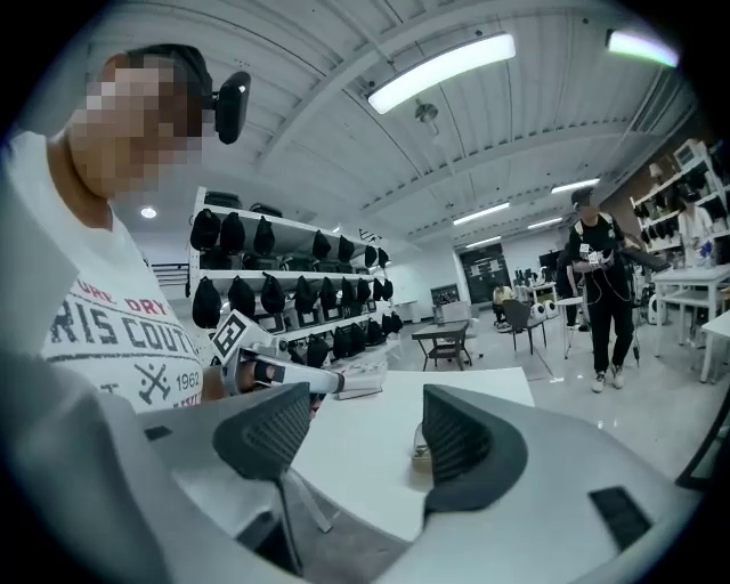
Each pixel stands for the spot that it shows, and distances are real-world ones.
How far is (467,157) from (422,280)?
122.15 inches

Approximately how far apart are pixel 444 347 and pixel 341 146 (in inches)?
111.52

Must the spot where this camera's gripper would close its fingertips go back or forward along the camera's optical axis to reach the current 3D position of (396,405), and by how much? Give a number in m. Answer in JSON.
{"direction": "forward", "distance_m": 0.391}

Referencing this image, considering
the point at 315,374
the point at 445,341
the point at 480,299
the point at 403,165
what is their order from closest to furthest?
1. the point at 315,374
2. the point at 403,165
3. the point at 445,341
4. the point at 480,299

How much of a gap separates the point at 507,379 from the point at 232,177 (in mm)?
2688

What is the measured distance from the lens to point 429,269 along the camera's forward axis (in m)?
4.448

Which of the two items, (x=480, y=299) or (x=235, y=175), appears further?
(x=480, y=299)

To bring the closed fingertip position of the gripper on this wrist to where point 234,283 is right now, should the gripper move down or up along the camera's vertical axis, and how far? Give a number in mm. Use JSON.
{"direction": "up", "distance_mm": 124}

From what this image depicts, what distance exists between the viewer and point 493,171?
84.26 inches

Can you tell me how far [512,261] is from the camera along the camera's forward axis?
388.3 cm

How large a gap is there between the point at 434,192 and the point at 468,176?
2.139ft

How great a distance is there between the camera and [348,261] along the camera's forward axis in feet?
5.360

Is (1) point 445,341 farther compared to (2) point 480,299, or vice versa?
(2) point 480,299

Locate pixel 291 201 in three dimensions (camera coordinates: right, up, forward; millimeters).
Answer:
(-1075, 1381, 2195)

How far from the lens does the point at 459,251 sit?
445.0 centimetres

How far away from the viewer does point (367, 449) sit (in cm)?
32.4

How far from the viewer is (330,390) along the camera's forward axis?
0.586ft

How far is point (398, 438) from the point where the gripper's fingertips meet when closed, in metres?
0.385

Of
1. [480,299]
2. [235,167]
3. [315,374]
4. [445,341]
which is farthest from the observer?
[480,299]

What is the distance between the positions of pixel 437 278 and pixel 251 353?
4666 mm

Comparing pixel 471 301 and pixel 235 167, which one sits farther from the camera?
pixel 471 301

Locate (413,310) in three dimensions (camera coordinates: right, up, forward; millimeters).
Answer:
(1309, -388, 4636)

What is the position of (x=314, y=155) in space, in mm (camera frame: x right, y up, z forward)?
(-588, 1611, 1603)

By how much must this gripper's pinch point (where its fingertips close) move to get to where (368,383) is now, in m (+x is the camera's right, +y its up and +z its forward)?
(0.018, -0.264, 0.482)

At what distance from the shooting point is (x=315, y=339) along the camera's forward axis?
1123mm

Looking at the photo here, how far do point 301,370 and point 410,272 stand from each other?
4790 mm

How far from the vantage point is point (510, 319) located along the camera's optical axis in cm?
193.9
